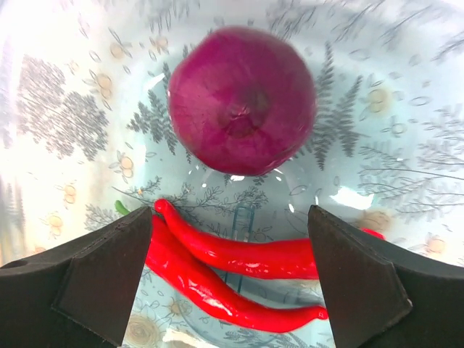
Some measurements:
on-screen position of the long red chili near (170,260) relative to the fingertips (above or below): below
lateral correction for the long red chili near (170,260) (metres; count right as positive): -0.041
